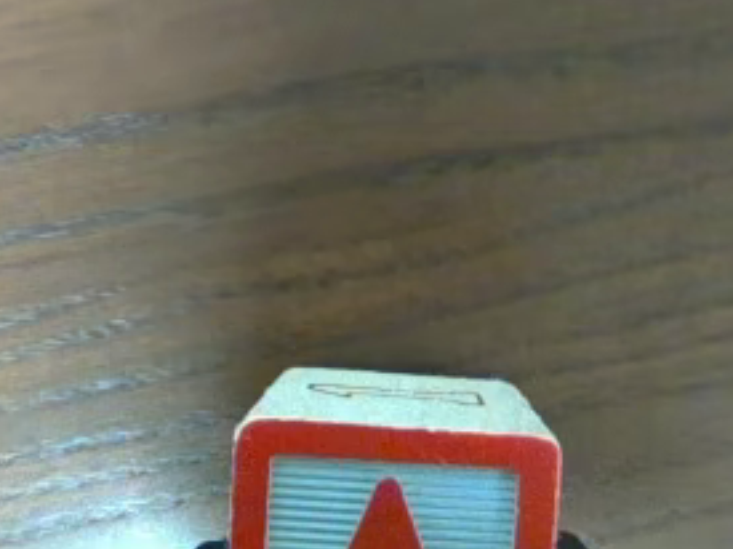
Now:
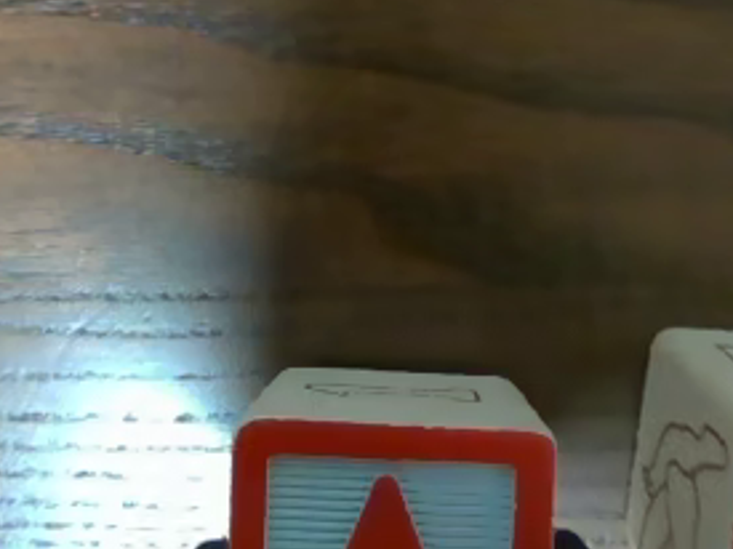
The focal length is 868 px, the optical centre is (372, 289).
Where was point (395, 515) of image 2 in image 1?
moved
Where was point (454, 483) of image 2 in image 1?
moved
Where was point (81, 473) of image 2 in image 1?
out of view
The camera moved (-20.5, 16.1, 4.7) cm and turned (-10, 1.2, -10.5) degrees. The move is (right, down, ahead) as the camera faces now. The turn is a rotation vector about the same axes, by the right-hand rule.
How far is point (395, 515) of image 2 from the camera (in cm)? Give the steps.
Same point in image 1: it moved, so can't triangulate
Depth by eye ≈ 8.1 cm
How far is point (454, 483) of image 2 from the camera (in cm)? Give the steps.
Same point in image 1: it moved, so can't triangulate
Depth by eye ≈ 8.1 cm
